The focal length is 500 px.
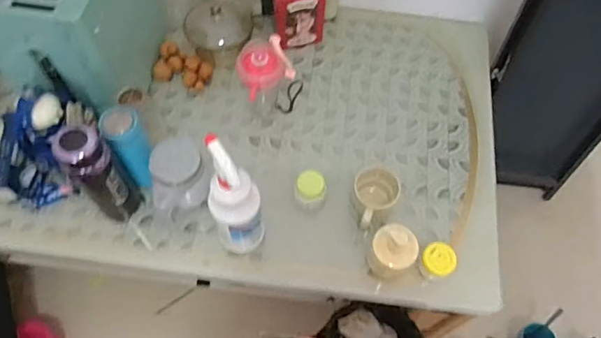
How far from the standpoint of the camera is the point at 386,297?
0.969m

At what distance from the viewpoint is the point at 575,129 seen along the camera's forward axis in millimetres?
1288

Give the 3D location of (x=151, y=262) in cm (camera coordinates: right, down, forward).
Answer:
(-27.9, 17.6, 94.0)

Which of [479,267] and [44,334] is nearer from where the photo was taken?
[479,267]

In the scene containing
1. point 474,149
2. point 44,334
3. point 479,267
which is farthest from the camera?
point 44,334

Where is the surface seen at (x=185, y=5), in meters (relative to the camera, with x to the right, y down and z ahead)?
(-0.260, -0.370, 1.134)

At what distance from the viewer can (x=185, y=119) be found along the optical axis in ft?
3.448

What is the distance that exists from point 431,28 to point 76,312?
1.123 m

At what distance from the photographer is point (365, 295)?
38.85 inches

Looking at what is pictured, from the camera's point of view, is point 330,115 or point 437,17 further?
point 437,17

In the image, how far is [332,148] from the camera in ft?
3.394

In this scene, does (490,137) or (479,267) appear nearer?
(479,267)

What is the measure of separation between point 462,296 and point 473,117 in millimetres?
382

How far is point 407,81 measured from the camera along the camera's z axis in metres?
1.120

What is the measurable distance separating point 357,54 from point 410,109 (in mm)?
180

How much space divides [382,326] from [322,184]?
41.6cm

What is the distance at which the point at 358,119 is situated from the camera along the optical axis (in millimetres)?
1072

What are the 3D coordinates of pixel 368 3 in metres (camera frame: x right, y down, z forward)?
(0.171, -0.415, 1.257)

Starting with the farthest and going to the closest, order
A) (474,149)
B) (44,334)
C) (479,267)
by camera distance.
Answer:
(44,334), (474,149), (479,267)

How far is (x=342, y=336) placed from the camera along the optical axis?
111.4 cm

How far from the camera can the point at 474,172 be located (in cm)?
103.1

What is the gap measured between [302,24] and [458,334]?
2.837ft

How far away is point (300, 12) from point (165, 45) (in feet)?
0.991
